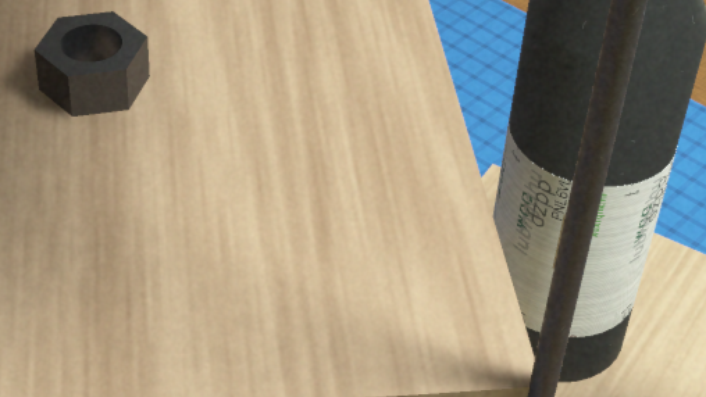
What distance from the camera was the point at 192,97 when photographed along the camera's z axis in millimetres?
564

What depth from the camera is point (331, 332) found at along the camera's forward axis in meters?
0.48

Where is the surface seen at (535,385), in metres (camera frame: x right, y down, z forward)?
(0.058, 0.060, 0.462)

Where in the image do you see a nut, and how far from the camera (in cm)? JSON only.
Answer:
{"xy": [97, 78], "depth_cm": 54.2}

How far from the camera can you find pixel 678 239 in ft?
3.05

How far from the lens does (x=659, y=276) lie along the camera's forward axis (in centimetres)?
90.0

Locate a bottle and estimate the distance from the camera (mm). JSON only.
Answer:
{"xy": [560, 118], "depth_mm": 707}

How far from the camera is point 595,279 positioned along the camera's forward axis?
77.5 cm

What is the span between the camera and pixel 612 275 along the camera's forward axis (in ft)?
2.55

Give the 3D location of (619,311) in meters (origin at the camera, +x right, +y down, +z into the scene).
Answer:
(0.148, 0.063, 0.806)

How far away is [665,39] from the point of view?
0.67 meters

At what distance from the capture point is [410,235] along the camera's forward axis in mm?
515
